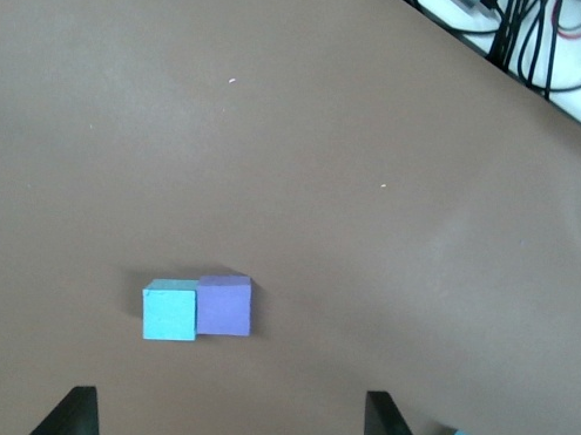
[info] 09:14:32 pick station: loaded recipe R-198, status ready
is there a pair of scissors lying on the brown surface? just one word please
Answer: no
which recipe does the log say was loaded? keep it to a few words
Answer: R-198
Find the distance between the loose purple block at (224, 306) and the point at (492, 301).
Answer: Just about 0.351 meters.
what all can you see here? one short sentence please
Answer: a cyan block and a purple block on a brown surface, black gripper fingers, some cables in the corner, and a sliver of something cyan at the bottom edge.
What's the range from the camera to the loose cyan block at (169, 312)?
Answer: The camera is 0.506 meters from the loose cyan block at (169, 312).
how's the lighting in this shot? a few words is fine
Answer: soft and a bit dim
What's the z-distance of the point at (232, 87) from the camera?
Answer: It's 0.558 meters away.
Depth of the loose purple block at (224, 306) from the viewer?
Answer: It's 0.513 meters away.
